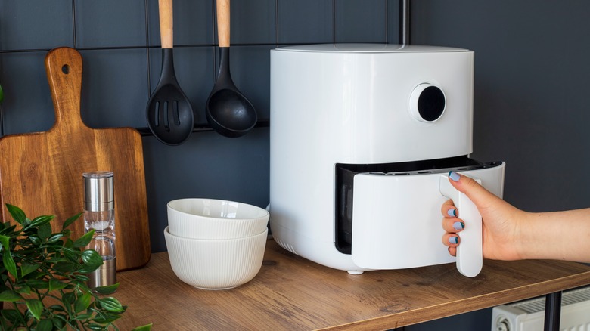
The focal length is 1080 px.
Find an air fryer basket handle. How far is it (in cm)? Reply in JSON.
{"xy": [470, 232], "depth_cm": 146.1}
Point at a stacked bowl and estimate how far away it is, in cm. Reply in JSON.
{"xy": [215, 242], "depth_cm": 146.9}
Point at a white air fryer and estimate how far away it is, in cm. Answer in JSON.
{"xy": [372, 155], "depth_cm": 149.7}
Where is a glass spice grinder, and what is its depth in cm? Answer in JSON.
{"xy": [100, 224], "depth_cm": 149.0}
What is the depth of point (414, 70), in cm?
149.4
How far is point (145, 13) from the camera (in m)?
1.64
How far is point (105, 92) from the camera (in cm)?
162.6
